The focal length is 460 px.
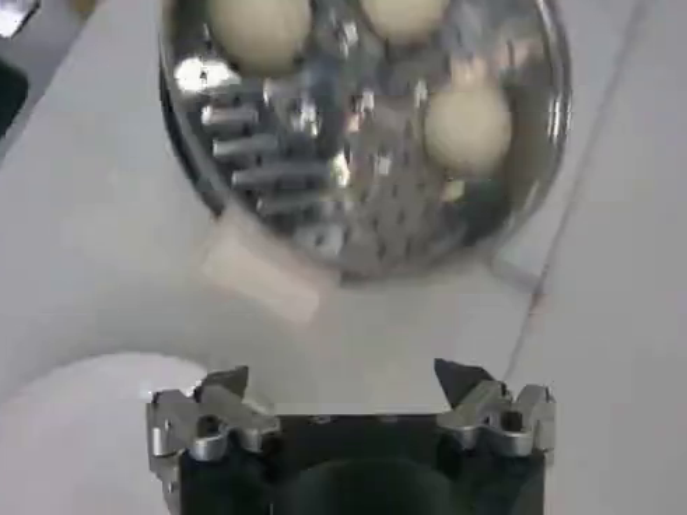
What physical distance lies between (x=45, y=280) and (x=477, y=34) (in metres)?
0.451

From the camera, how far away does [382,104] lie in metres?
0.373

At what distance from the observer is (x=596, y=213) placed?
624 millimetres

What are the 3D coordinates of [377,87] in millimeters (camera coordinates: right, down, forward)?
(27, -137, 372)

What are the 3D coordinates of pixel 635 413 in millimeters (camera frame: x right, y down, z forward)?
(394, 210, 625)

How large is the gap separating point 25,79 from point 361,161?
2.755 ft

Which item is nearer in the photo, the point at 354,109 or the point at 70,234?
the point at 354,109

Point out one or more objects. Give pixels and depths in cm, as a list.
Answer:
- steamer (361, 128): 36.6 cm

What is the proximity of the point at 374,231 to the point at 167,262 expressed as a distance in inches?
8.73

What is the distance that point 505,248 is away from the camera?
584mm

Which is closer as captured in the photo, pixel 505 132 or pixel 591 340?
pixel 505 132

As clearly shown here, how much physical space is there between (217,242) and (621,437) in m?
0.611

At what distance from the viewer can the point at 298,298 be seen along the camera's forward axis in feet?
0.956

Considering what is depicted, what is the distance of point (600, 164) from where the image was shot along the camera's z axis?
2.066 feet

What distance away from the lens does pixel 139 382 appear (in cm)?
41.9

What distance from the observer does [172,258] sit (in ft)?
1.490

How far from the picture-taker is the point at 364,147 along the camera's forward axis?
1.200 ft

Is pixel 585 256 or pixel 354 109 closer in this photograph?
pixel 354 109
